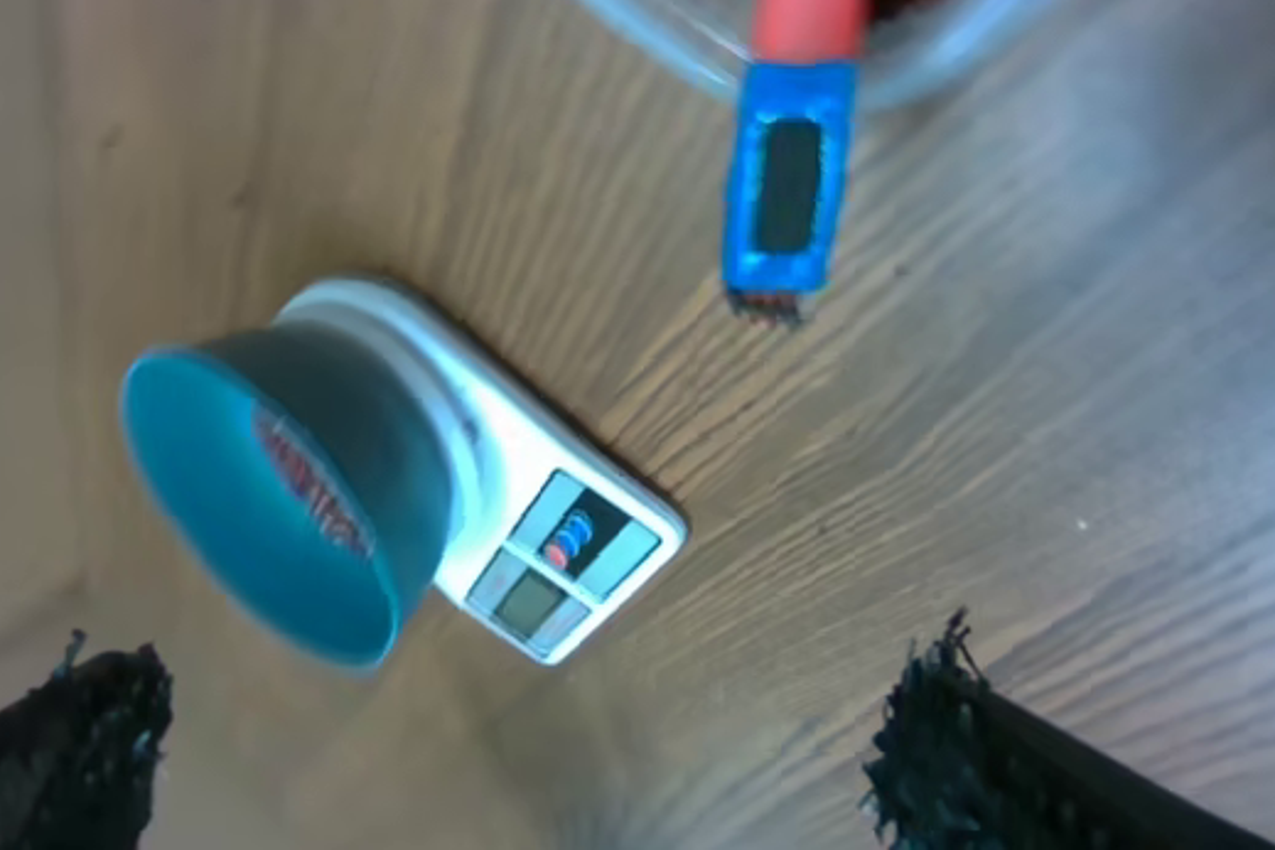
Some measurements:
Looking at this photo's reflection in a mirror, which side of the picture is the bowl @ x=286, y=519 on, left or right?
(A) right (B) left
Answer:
(A)
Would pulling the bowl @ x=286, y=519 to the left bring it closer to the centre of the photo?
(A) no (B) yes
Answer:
(A)
